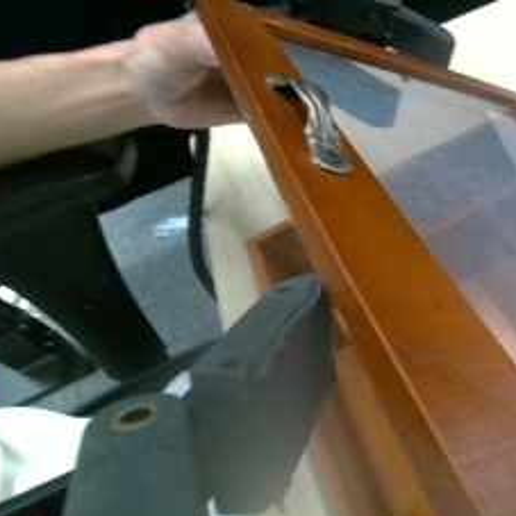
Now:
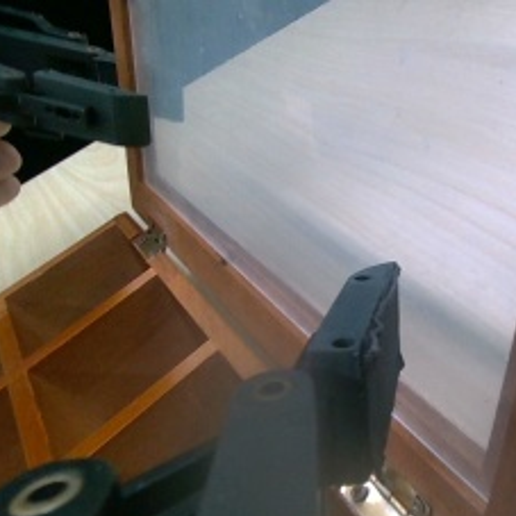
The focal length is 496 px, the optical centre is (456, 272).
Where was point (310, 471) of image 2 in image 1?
on the gripper
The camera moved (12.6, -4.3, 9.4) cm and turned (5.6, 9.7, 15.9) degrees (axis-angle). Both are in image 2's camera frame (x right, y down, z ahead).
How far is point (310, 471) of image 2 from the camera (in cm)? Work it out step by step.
In image 1: it moves with the camera, so can't triangulate
Depth by eye ≈ 5.2 cm
